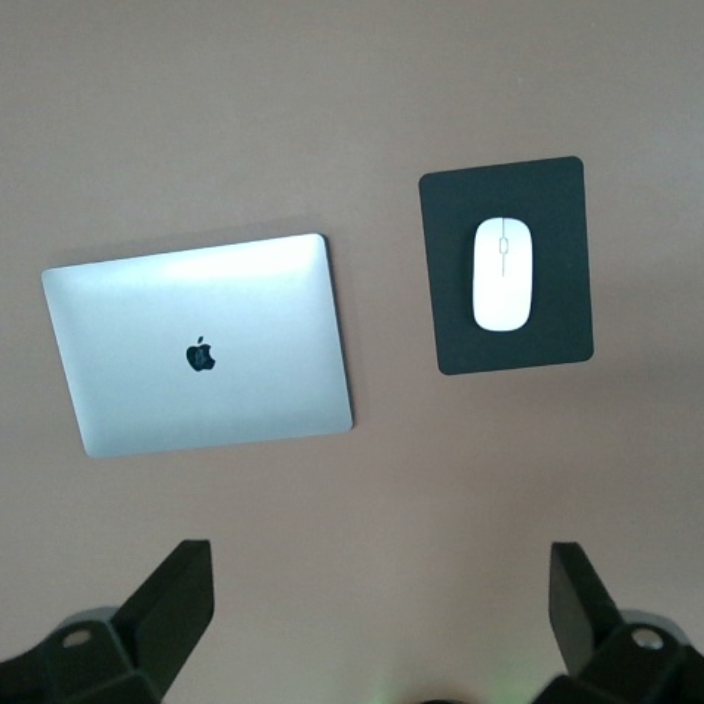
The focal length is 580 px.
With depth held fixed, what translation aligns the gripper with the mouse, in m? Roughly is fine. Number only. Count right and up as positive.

[+0.09, +0.14]

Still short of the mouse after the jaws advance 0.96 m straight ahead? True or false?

False.

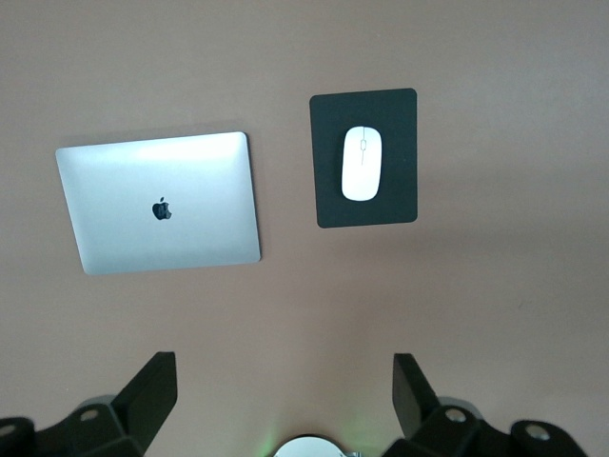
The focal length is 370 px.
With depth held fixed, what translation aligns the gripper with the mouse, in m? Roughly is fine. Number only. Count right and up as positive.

[+0.09, +0.15]

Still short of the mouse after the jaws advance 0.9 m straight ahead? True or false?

False.

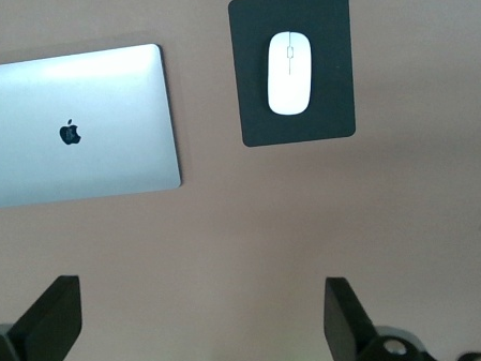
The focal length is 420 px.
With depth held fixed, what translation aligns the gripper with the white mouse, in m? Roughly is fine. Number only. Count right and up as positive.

[+0.09, +0.15]

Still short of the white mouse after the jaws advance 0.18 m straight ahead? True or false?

True.

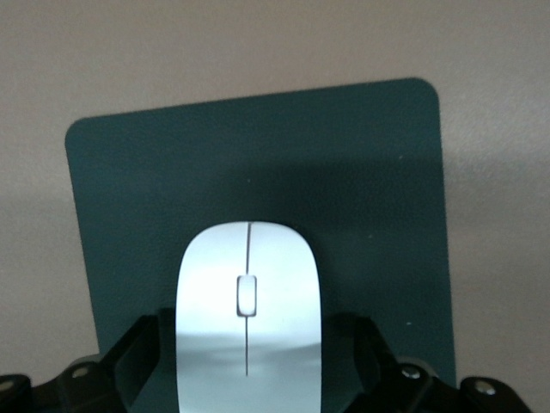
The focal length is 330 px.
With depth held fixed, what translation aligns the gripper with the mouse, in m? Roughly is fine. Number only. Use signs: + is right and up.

[+0.00, +0.03]

